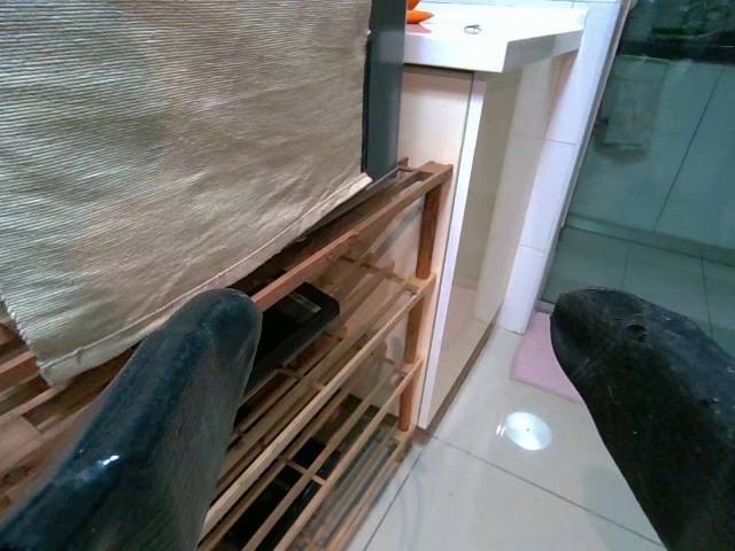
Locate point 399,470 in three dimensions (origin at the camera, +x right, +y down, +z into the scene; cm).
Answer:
(5.8, 38.5, 88.2)

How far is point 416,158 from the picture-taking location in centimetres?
64.9

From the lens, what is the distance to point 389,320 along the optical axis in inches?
25.50

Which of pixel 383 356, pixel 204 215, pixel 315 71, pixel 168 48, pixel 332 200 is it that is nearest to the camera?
pixel 168 48

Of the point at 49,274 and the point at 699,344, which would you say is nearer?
the point at 699,344

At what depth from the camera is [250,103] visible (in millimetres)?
296

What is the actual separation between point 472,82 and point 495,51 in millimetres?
49

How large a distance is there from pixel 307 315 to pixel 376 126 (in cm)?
24.9

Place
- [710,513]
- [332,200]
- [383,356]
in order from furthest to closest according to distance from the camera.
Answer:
1. [383,356]
2. [332,200]
3. [710,513]

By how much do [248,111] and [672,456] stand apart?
0.29 m

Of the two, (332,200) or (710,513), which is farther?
(332,200)

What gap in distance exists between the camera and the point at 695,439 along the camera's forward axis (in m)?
0.06

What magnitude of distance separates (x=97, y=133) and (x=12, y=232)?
0.193ft

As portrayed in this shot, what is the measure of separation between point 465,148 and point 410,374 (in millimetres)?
392

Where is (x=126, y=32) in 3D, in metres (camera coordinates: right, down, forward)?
(-0.116, -0.114, 0.218)

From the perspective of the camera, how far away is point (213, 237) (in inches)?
11.61

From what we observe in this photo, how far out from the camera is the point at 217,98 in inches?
10.70

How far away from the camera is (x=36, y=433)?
0.777 ft

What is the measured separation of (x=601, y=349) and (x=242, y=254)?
0.28 meters

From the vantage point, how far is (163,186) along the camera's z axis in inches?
10.05

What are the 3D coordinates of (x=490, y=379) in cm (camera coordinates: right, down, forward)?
(27.9, 24.9, 104.7)

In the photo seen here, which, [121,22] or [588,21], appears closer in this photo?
[121,22]

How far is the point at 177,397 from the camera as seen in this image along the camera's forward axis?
2.48 inches
